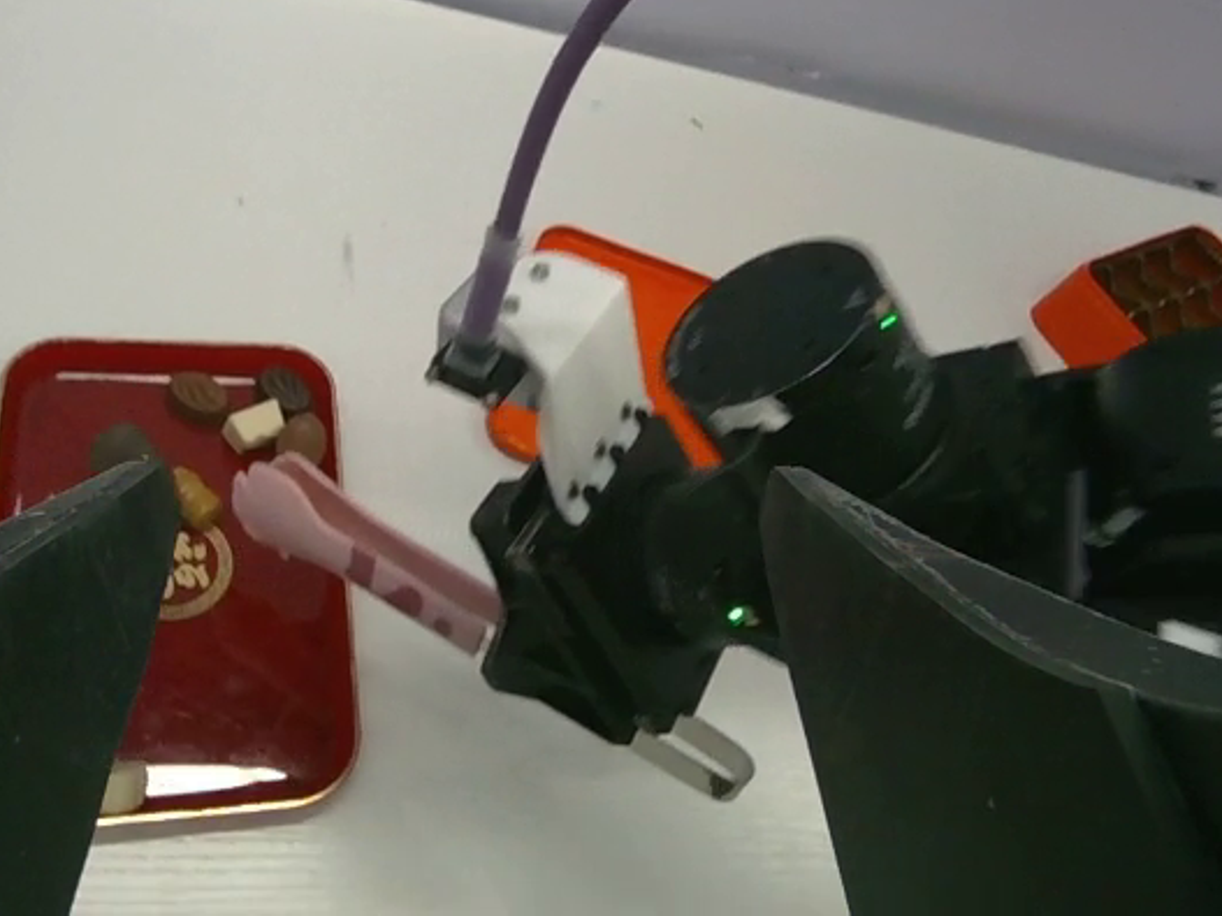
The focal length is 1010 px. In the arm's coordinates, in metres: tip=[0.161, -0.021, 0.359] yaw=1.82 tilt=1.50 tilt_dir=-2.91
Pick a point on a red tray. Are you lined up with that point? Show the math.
Red tray: at (239, 740)
Spot straight below the gripper: (274, 859)
Offset right in the picture ≈ -0.022 m
Offset up in the picture ≈ 0.048 m
Picture right, in the arm's axes = (cos(yaw), sin(yaw)) = (cos(1.82), sin(1.82)) = (-0.247, 0.969)
Picture up, in the arm's axes = (-sin(yaw), cos(yaw)) = (-0.969, -0.247)
Move = offset right × picture right + offset up × picture up = -0.022 × (-0.247, 0.969) + 0.048 × (-0.969, -0.247) = (-0.041, -0.033) m
Goal = tip + move = (0.161, -0.021) + (-0.041, -0.033) = (0.120, -0.054) m
Length of the move = √((-0.041)² + (-0.033)²) = 0.053 m
Lined up (within 0.02 m)? 0.053 ≥ 0.02, so no
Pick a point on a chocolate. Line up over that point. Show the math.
Chocolate: at (198, 395)
Spot straight below the gripper: (274, 859)
Offset right in the picture ≈ -0.071 m
Offset up in the picture ≈ 0.217 m
Picture right, in the arm's axes = (cos(yaw), sin(yaw)) = (cos(1.82), sin(1.82)) = (-0.247, 0.969)
Picture up, in the arm's axes = (-sin(yaw), cos(yaw)) = (-0.969, -0.247)
Move = offset right × picture right + offset up × picture up = -0.071 × (-0.247, 0.969) + 0.217 × (-0.969, -0.247) = (-0.193, -0.122) m
Goal = tip + move = (0.161, -0.021) + (-0.193, -0.122) = (-0.032, -0.143) m
Length of the move = √((-0.193)² + (-0.122)²) = 0.228 m
Lined up to begin with (within 0.02 m)? 0.228 ≥ 0.02, so no
